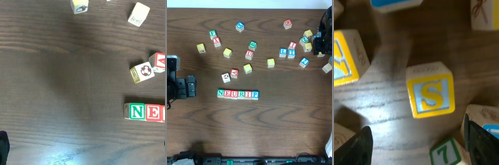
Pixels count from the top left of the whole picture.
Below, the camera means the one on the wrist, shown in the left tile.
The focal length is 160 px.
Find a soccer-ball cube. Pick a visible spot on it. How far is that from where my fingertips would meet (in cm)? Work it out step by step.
Where the fingertips would meet: at (84, 140), depth ≈ 9.5 cm
Soccer-ball cube: at (143, 72), depth ≈ 29.7 cm
Forward = object depth - fingertip depth = 29.7 - 9.5 = 20.2 cm
Right of the fingertips ≈ 10.9 cm
Down from the fingertips ≈ -5.6 cm
Straight-line distance = √(forward² + right² + down²) = √(20.2² + 10.9² + (-5.6)²) = 23.6 cm
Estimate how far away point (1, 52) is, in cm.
31.6
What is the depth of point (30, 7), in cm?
33.7
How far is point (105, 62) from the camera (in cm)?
32.8
